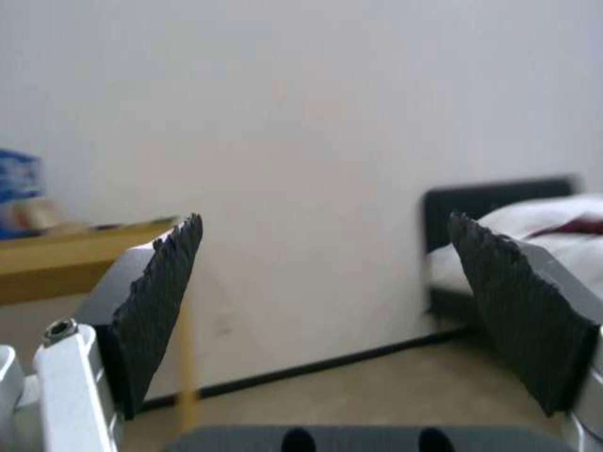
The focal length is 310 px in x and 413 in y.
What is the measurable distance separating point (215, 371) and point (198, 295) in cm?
34.6

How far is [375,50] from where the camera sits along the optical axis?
2.128m

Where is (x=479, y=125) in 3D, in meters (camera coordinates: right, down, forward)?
(1.355, -0.575, 2.336)

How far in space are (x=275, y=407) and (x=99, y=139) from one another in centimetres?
144.5

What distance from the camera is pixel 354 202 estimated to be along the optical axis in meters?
2.032

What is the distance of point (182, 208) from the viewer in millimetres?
1753

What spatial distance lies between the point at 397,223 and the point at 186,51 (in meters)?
1.561

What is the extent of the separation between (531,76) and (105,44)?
10.127 ft

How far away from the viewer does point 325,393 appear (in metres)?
1.655

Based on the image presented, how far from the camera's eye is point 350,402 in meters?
1.551

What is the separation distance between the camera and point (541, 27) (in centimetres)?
254.2

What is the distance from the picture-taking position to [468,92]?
2324 millimetres

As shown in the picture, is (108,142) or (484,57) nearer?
(108,142)

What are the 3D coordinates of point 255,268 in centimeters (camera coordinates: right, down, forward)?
(-28.4, 19.4, 185.5)

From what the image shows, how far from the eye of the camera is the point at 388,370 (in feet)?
5.976

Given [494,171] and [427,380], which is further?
[494,171]

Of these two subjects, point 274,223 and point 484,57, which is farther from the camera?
point 484,57

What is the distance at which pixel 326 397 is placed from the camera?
1627 millimetres

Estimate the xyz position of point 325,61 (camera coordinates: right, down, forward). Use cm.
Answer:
(14.6, -81.4, 202.0)

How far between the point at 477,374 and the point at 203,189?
1.704 meters

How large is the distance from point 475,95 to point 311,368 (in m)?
1.959
